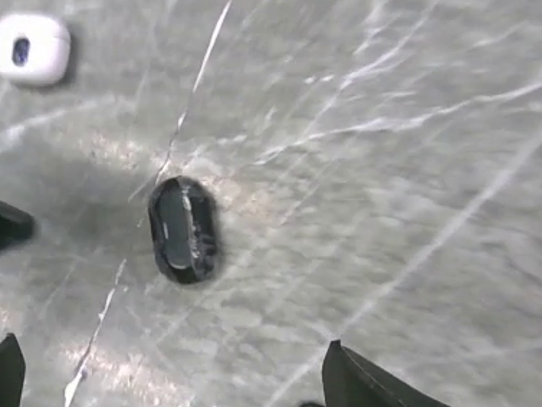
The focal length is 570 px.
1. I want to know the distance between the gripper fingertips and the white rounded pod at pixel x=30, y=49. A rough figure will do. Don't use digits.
Thirty centimetres.
